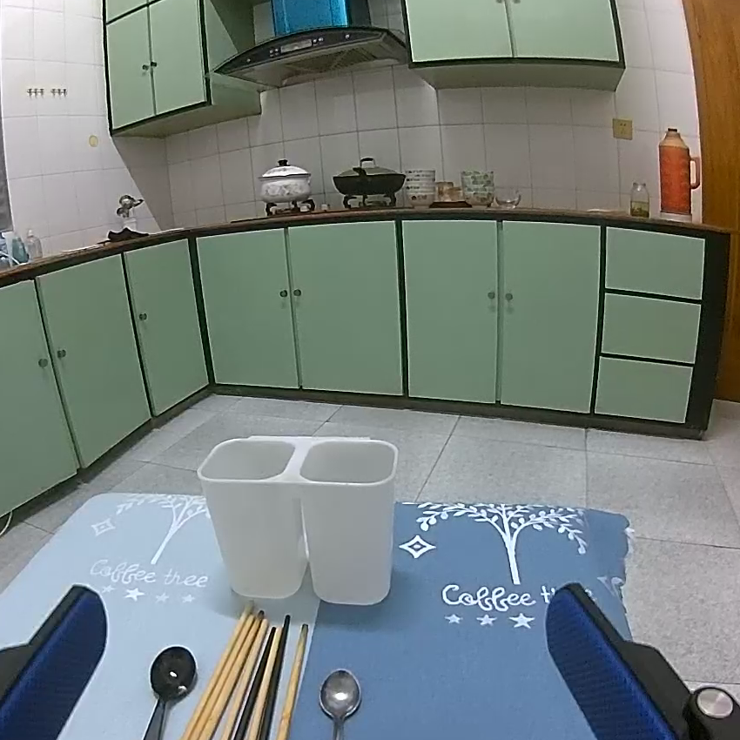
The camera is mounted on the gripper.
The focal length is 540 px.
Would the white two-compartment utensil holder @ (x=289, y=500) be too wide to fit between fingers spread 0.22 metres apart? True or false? False.
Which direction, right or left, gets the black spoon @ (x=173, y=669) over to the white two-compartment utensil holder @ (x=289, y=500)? right
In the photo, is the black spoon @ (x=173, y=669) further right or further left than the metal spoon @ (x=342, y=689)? left
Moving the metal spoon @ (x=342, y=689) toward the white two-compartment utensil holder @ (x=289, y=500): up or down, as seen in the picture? up
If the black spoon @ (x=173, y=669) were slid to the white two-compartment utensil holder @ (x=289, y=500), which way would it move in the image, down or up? up
